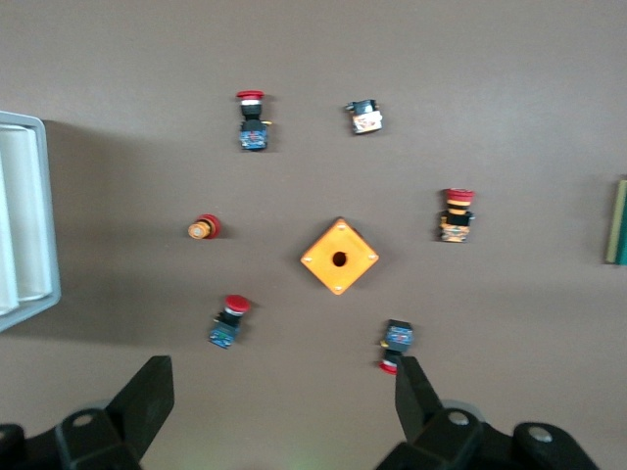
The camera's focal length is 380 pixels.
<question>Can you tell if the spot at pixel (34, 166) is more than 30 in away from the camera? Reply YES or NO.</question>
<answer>NO.</answer>
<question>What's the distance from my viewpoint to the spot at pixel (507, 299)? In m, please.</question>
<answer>0.581 m.</answer>
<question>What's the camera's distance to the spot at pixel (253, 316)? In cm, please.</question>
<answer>60.3 cm.</answer>
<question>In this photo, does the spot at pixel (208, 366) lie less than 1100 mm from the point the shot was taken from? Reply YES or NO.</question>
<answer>YES.</answer>
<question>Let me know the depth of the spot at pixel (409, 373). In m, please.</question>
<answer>0.133 m.</answer>
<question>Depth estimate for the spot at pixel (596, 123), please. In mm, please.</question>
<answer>527 mm.</answer>
